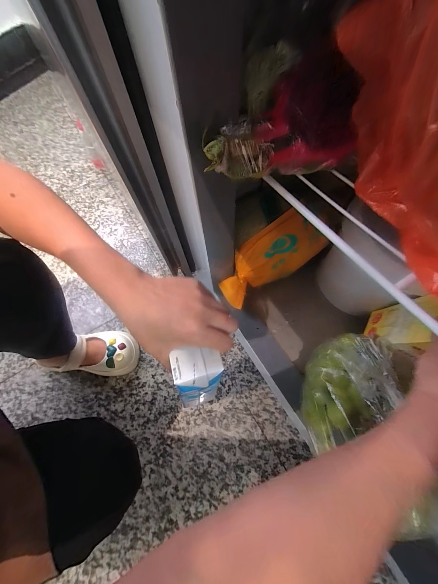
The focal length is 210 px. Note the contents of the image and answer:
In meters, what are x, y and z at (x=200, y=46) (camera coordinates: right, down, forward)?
(-0.019, -0.262, 0.229)

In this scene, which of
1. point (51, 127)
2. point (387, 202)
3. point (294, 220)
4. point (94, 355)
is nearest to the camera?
point (387, 202)

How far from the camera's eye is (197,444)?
515 millimetres

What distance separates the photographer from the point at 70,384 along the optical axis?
22.59 inches

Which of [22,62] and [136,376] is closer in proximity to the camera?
[136,376]

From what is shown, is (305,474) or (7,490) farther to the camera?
(7,490)

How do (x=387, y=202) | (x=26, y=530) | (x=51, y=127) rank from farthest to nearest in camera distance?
(x=51, y=127)
(x=26, y=530)
(x=387, y=202)

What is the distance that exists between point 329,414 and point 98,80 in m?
0.471

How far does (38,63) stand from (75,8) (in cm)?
196.3

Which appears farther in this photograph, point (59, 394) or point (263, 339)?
point (59, 394)

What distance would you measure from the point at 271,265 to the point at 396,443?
0.279 meters

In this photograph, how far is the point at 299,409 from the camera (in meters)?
0.363

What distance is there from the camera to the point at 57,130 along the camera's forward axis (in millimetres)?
1036

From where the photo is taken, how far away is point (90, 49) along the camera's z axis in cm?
16.4

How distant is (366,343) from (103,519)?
408 millimetres

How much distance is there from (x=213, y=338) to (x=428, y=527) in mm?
321

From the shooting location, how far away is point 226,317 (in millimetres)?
247

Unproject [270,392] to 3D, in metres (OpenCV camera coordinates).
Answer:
(0.132, 0.259, 0.550)

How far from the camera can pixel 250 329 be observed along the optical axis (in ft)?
1.383

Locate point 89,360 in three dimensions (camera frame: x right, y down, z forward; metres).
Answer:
(-0.329, 0.173, 0.545)

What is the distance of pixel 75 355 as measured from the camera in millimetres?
507

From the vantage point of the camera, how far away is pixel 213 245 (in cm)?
42.5

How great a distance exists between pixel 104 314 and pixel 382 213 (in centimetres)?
68.8
